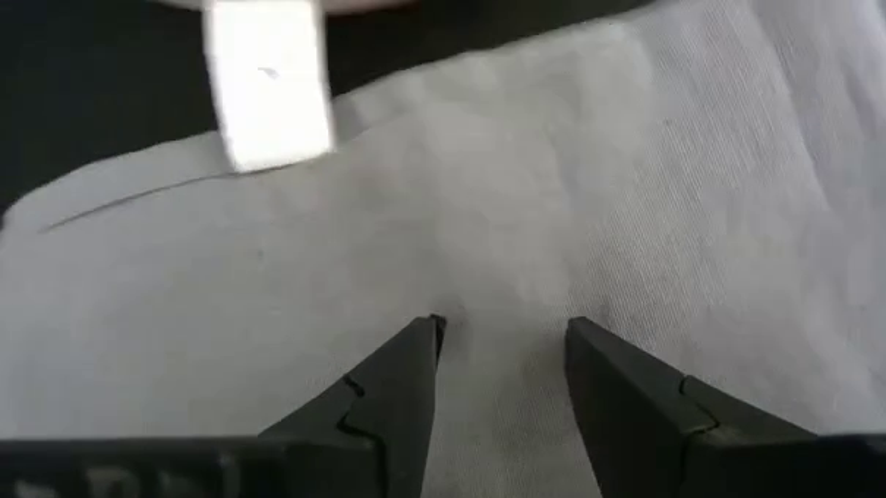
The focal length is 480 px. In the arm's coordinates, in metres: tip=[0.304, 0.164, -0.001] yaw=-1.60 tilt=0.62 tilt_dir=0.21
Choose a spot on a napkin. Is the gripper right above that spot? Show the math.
Napkin: pixel (586, 176)
Going straight down, the gripper lands at: (518, 349)
Error right in the picture ≈ 0.019 m
Error up in the picture ≈ 0.045 m
Picture right, in the arm's axes = (cos(yaw), sin(yaw)) = (cos(-1.60), sin(-1.60)) = (-0.029, -1.000)
Picture up, in the arm's axes = (-sin(yaw), cos(yaw)) = (1.000, -0.029)
Move = error right × picture right + error up × picture up = 0.019 × (-0.029, -1.000) + 0.045 × (1.000, -0.029) = (0.044, -0.020) m
New position = tip + move = (0.304, 0.164) + (0.044, -0.020) = (0.348, 0.144) m
Length of the move = √(0.044² + (-0.020)²) = 0.048 m
Lined up (within 0.02 m)? 0.048 ≥ 0.02, so no
